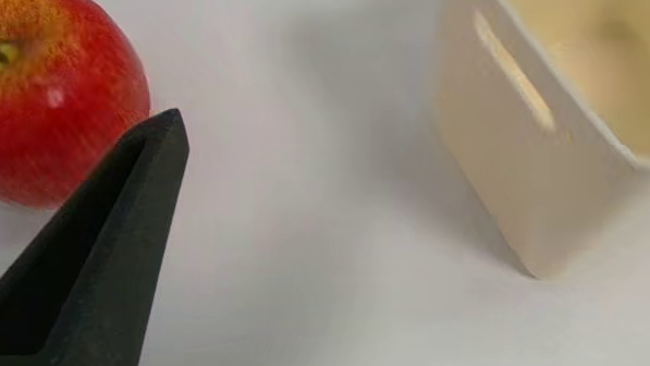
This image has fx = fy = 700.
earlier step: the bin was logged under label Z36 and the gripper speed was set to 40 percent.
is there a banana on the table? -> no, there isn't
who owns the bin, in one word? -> unknown
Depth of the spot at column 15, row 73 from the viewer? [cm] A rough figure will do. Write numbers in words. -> twenty-four centimetres
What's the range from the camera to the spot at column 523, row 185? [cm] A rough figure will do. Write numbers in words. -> twenty-three centimetres
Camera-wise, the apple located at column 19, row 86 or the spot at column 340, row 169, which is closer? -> the apple located at column 19, row 86
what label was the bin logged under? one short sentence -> the bin was logged under label Z36.
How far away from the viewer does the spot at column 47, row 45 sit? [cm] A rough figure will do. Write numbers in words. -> twenty-four centimetres
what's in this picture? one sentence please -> a red apple with a yellowish top sits on a white surface at the left, next to a black gripper finger, with a cream-colored bin on the right.
